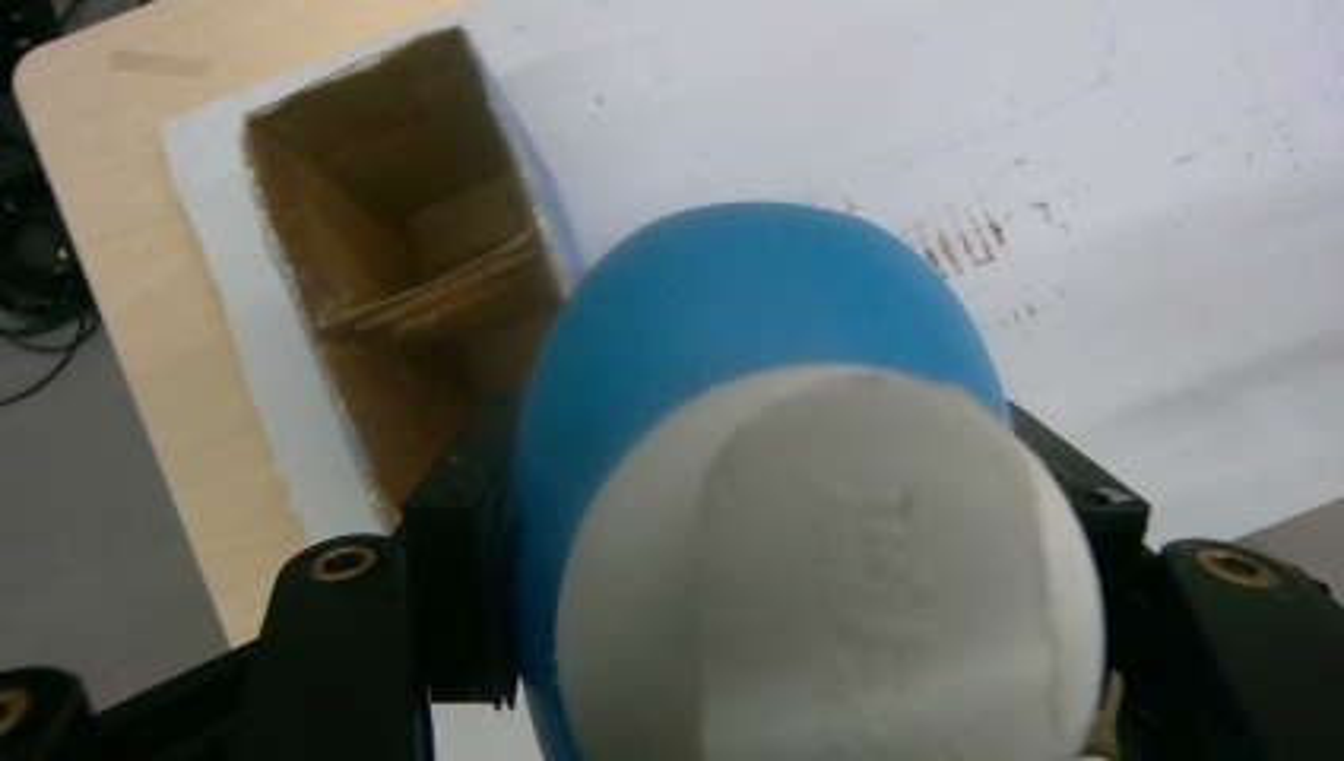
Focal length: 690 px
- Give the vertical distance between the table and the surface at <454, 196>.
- 16 millimetres
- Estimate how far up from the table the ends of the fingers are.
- 331 millimetres
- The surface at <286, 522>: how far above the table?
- 0 millimetres
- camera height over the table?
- 445 millimetres
